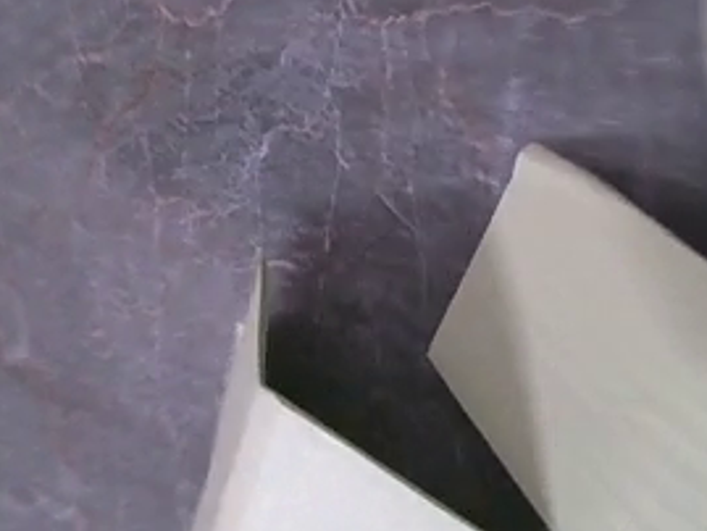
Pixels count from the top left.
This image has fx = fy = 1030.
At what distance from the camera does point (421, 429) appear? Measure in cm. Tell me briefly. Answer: The camera is separated from point (421, 429) by 15.7 cm.
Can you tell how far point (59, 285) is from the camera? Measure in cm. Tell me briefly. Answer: Along the camera's viewing axis, point (59, 285) is 21.8 cm out.
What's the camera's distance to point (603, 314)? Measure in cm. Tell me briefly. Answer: From where the picture was taken, point (603, 314) is about 12.0 cm away.
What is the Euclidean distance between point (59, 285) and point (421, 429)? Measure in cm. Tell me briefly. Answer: The straight-line distance between point (59, 285) and point (421, 429) is 9.7 cm.
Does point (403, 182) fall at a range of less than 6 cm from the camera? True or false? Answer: False.
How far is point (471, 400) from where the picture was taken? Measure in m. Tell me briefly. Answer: The distance from the camera to point (471, 400) is 0.143 m.
